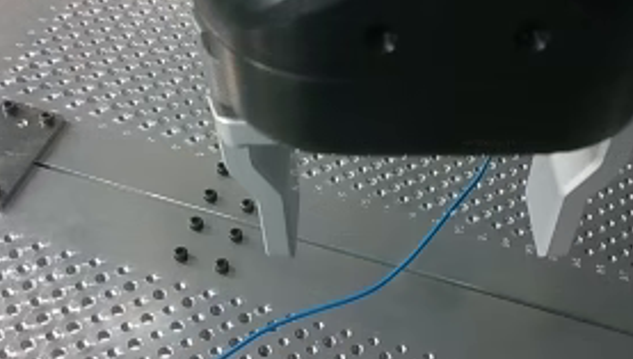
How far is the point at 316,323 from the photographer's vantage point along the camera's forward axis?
1.572ft

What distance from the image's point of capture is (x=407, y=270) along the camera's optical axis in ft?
1.711

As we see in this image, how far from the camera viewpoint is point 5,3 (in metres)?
0.659

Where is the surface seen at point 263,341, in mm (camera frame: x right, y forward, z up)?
(-35, 464, -109)

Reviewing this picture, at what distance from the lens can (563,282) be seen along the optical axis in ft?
1.760

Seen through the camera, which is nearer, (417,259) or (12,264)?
(12,264)

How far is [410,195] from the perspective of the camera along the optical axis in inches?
22.62

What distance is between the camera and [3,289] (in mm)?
465

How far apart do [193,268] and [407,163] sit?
0.694 feet

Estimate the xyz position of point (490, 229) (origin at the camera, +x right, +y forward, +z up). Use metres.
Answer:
(0.143, 0.563, -0.041)

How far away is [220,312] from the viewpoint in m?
0.475

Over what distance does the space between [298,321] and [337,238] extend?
3.16 inches

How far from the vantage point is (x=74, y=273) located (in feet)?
1.575

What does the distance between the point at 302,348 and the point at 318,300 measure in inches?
1.59

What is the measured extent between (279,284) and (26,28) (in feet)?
1.118

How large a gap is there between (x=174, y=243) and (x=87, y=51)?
0.224 metres

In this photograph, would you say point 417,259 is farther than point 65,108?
No

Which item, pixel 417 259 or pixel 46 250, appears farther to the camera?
pixel 417 259

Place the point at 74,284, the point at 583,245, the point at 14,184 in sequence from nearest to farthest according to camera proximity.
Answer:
the point at 74,284 < the point at 14,184 < the point at 583,245

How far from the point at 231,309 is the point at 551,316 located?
239mm

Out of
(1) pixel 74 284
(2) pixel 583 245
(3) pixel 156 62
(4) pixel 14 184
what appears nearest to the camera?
(1) pixel 74 284

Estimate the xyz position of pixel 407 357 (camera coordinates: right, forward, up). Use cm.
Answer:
(6.3, 47.2, -12.3)

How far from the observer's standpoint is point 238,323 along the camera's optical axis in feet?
1.545
